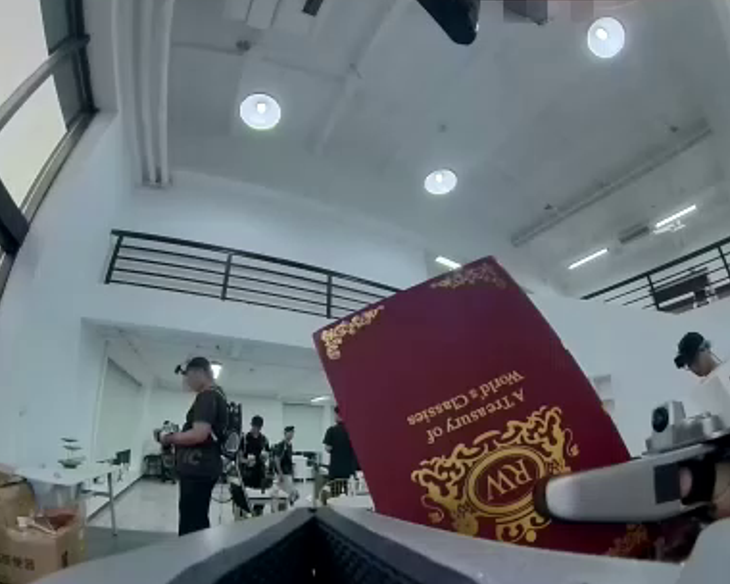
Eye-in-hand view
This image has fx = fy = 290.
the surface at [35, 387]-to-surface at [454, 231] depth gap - 18.2 feet
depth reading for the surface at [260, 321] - 11.8 feet
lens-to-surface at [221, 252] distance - 12.8 feet
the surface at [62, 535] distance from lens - 2.4 feet
